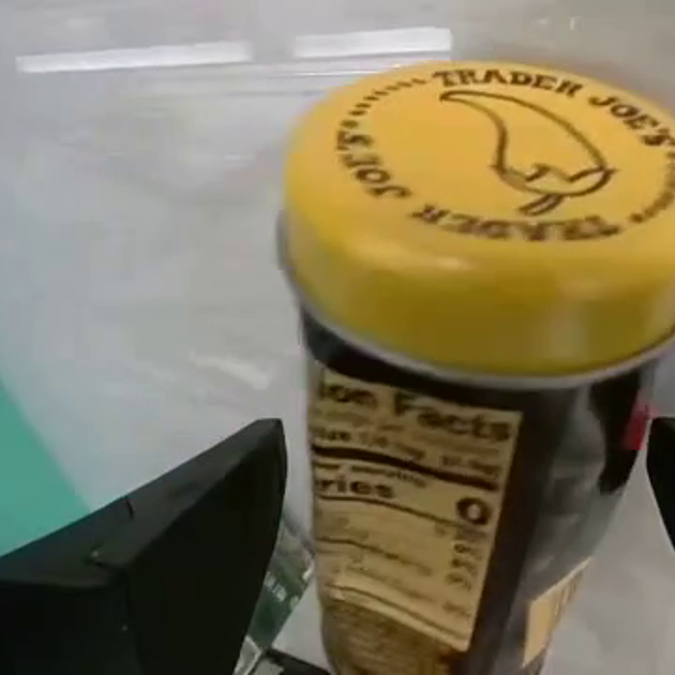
Operator: Determine how far the end effector tips are from the yellow lid located at [507, 197]. No need to be exact.
Robot: 6 centimeters.
